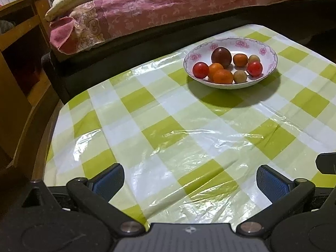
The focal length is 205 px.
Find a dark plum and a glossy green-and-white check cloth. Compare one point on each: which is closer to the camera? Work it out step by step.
Dark plum: pixel (221, 57), depth ~ 38.4 cm
Glossy green-and-white check cloth: pixel (189, 136), depth ~ 30.1 cm
Compare the depths: 30.1 < 38.4
Closer: glossy green-and-white check cloth
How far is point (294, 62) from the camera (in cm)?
38.5
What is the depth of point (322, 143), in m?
0.244
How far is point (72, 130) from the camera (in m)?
0.347
